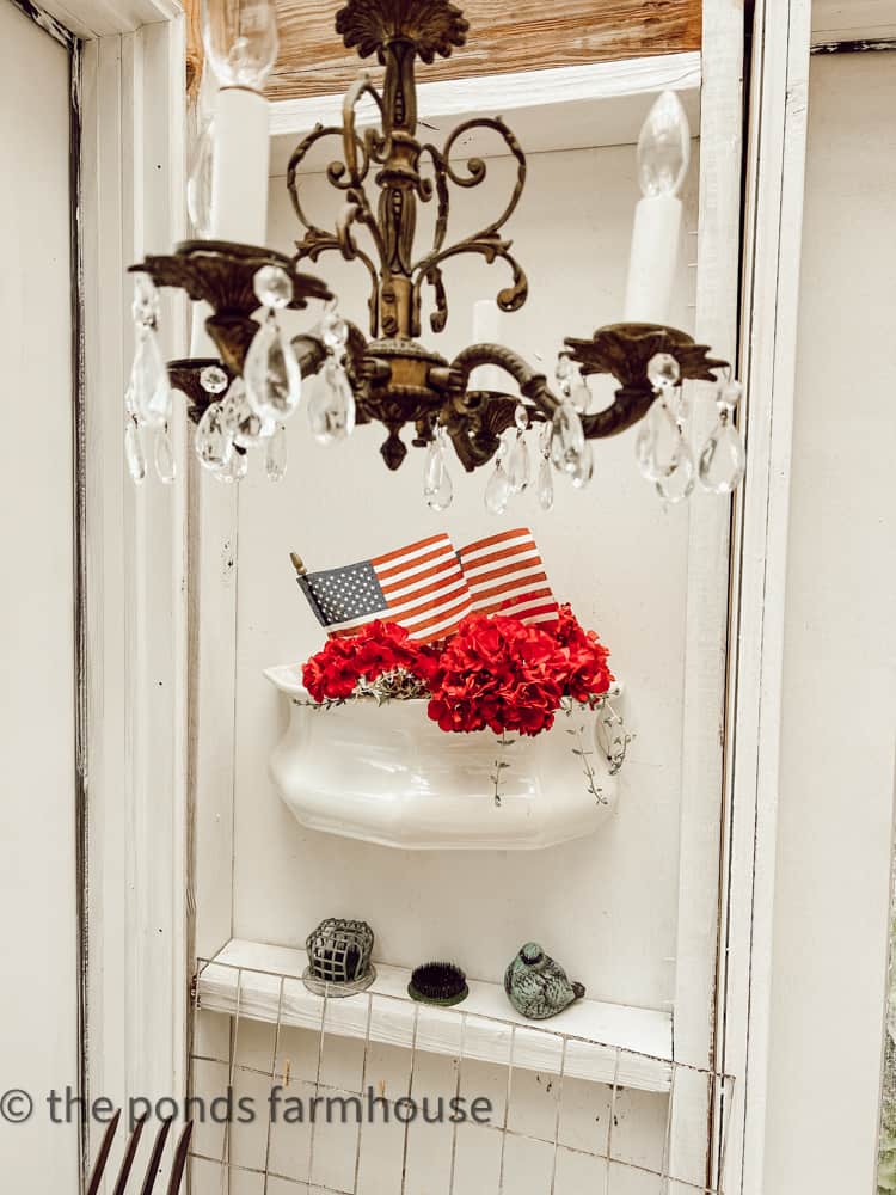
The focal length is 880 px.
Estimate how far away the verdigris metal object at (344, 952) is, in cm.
133.7
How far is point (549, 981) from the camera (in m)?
1.261
